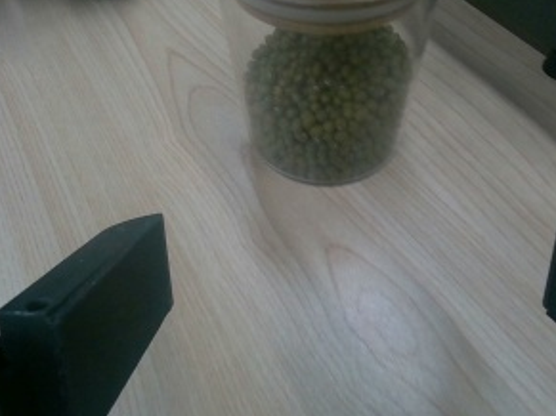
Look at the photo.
**How far away does the green-bean jar near x=327, y=88 sit from the point where this was shot? Reply in plain English.**
The camera sees the green-bean jar near x=327, y=88 at a depth of 114 mm.

**Ranking the surface at x=323, y=18 and the surface at x=291, y=123 by distance from the camera, which comes out farther? Reply in plain English.**
Looking at the surface at x=323, y=18 and the surface at x=291, y=123, the one further back is the surface at x=291, y=123.

**What's the distance to the surface at x=428, y=138 from the camera position? Reply in plain English.**
Relative to the camera, the surface at x=428, y=138 sits at a depth of 152 mm.

